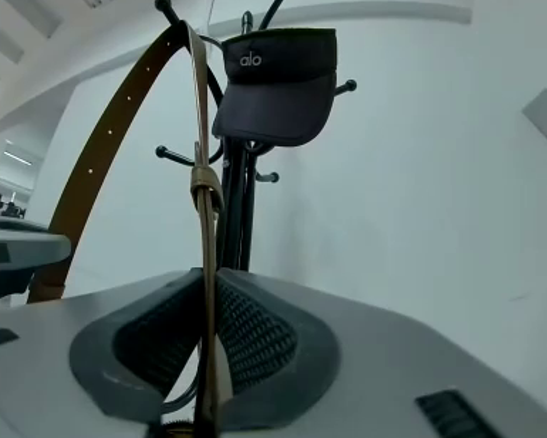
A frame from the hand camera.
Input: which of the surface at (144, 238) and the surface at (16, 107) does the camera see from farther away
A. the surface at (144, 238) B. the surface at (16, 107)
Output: B
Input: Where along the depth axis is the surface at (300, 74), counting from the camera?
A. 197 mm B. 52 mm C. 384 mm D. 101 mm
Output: A
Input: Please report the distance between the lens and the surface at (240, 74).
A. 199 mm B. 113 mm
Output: A
